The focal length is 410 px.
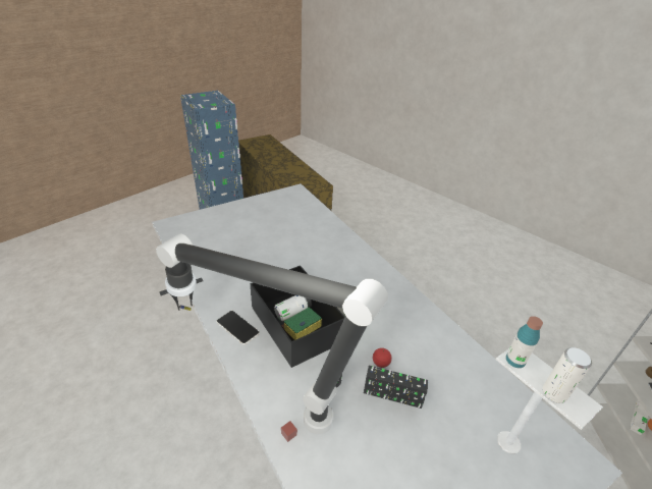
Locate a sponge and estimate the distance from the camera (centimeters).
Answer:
(300, 318), 136.8 centimeters

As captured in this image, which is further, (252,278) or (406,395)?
(406,395)

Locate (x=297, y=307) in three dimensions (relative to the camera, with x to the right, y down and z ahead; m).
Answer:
(-0.094, 0.211, 1.389)

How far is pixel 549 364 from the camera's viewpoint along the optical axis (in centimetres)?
245.3

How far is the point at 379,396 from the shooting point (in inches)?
48.40

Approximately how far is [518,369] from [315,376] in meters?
0.584

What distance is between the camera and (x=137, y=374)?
2272mm

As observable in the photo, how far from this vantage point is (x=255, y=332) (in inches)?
55.02

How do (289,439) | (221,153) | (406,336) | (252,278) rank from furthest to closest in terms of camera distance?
(221,153) > (406,336) > (289,439) > (252,278)

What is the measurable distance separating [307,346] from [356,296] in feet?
1.849

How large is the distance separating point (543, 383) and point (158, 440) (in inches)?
70.08

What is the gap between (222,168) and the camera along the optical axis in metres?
2.729

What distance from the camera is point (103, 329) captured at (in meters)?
2.508

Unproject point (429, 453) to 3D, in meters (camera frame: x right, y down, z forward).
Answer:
(0.277, 0.561, 1.106)

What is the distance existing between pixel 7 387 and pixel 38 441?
419 millimetres

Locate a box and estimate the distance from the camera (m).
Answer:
(395, 386), 1.181 m

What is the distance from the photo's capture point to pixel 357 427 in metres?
1.155

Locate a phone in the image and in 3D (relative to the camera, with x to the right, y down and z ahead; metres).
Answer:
(237, 327), at (-0.301, 0.284, 1.412)

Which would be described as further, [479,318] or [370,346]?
[479,318]

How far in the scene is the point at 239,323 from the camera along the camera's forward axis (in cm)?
142.7
